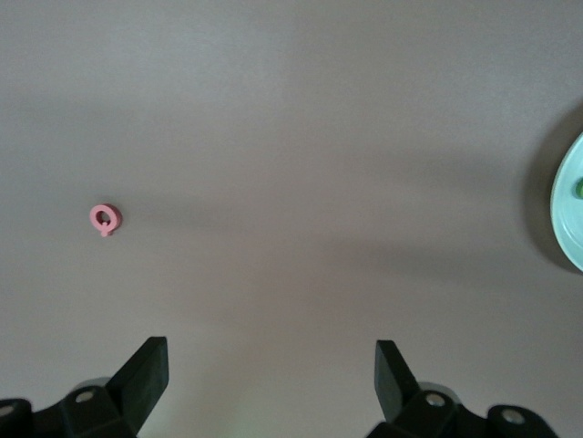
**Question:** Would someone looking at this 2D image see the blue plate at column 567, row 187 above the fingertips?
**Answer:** yes

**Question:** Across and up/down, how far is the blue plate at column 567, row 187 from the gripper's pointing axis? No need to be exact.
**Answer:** 27 centimeters to the right, 8 centimeters up

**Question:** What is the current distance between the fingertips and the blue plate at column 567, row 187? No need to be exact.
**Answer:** approximately 33 centimeters

